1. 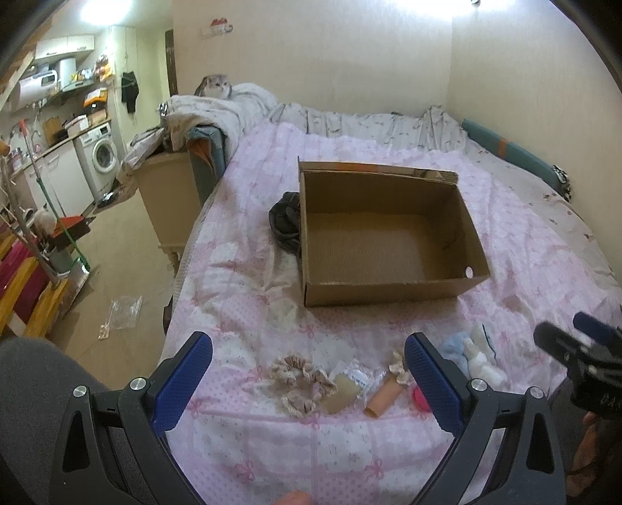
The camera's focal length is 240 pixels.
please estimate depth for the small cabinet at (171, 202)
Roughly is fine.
Around 84 cm.

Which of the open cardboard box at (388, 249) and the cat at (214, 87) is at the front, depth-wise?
Closer: the open cardboard box

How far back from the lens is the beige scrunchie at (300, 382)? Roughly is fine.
It's roughly 24 cm from the lens.

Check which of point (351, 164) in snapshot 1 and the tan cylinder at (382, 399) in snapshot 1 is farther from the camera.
Point (351, 164) in snapshot 1 is more distant.

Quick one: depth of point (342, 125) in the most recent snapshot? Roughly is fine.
Approximately 105 cm.

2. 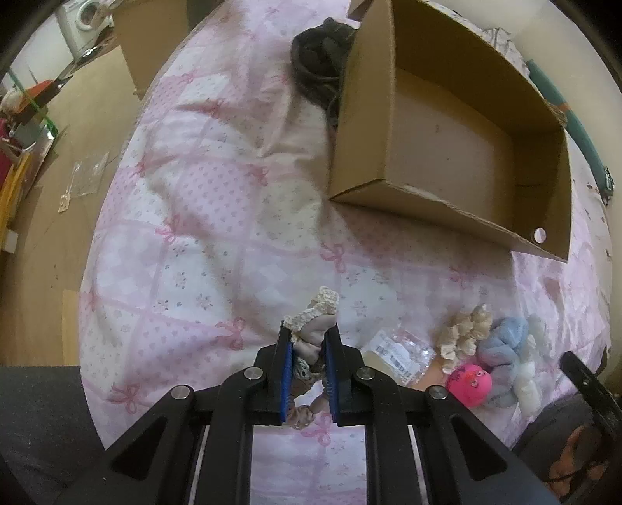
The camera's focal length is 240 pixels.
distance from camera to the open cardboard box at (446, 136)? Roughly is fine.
Maybe 21 cm.

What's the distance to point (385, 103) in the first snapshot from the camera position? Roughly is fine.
144 cm from the camera.

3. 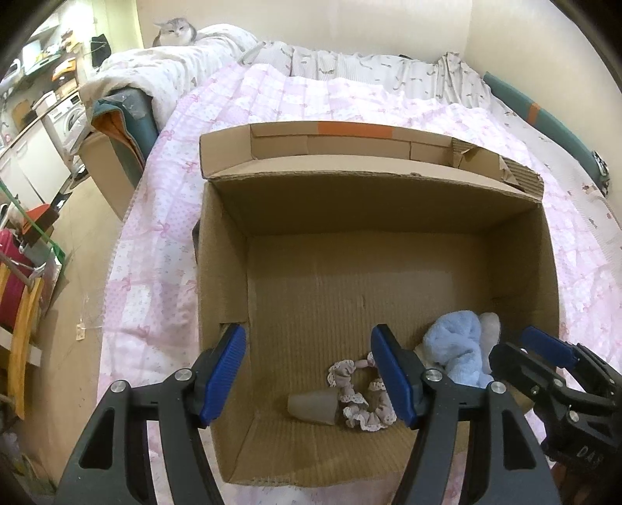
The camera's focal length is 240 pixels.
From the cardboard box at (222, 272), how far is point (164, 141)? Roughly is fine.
Just about 33 cm.

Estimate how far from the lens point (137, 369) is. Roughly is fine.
Looks like 19 cm.

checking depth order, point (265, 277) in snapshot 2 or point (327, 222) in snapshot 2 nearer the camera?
Closer: point (265, 277) in snapshot 2

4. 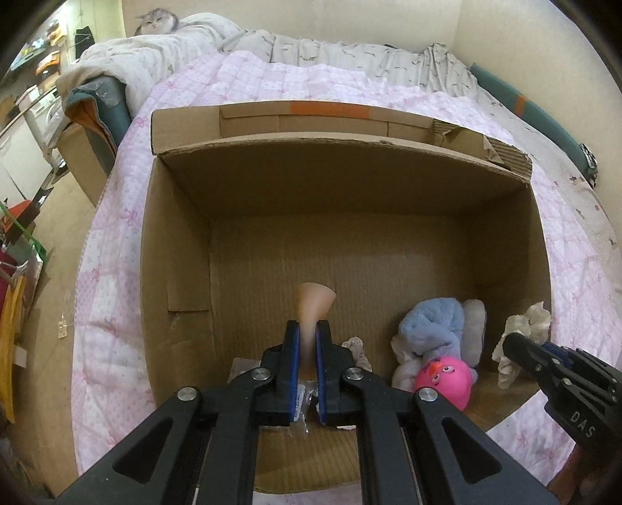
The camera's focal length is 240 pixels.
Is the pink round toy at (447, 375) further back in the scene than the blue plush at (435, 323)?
No

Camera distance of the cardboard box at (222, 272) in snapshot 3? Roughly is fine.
The camera is 14 cm from the cardboard box at (222, 272) in snapshot 3.

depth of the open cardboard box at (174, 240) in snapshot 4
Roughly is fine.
12 cm.

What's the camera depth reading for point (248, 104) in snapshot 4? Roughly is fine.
Close to 23 cm.

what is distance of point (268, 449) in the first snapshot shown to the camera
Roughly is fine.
Approximately 19 cm.

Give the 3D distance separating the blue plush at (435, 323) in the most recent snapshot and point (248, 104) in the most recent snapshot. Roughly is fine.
I get 30 cm.

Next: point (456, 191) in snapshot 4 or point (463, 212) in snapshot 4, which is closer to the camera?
Point (456, 191) in snapshot 4 is closest.

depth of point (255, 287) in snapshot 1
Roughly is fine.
About 38 cm from the camera.

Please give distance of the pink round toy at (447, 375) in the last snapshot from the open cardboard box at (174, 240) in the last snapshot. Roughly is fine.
About 19 cm apart.

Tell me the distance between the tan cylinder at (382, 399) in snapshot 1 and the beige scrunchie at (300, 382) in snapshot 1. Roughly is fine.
10 cm or so.

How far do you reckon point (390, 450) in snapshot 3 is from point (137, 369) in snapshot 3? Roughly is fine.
I'd say 25 cm.

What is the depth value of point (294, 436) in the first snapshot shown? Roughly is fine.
Close to 20 cm.

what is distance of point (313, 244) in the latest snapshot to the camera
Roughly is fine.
Estimated at 21 cm.

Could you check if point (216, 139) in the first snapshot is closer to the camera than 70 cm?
Yes

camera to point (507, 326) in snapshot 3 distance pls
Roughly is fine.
19 cm or so.

